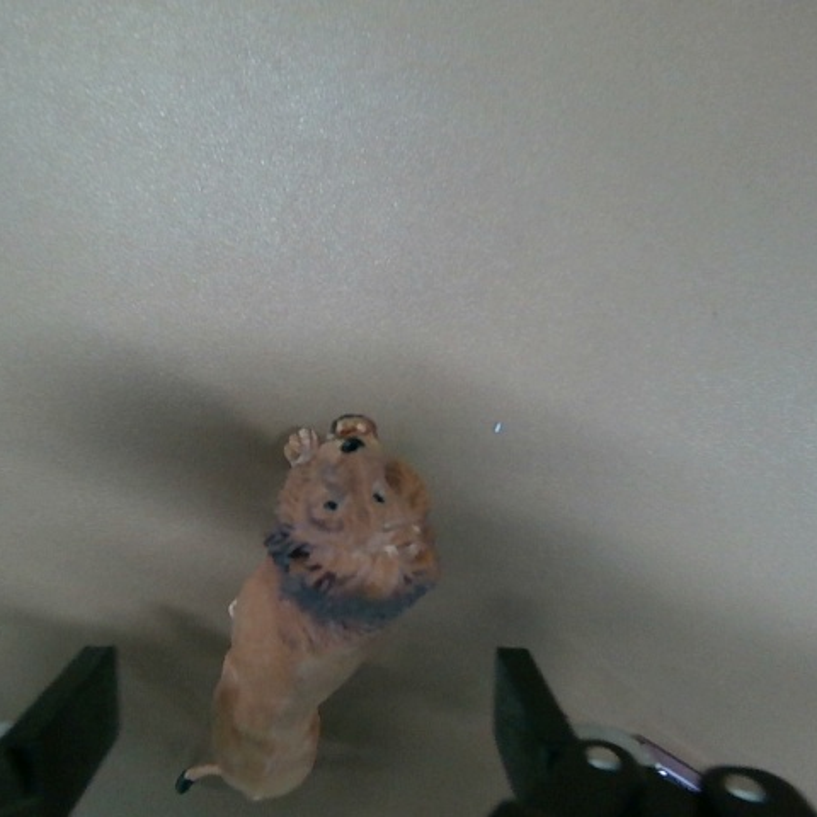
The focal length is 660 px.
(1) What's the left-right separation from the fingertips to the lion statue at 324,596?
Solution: With respect to the gripper tips, the lateral displacement of the lion statue at 324,596 is 0.6 cm to the right.
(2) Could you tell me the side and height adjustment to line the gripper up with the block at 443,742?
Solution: I can't spot any block.
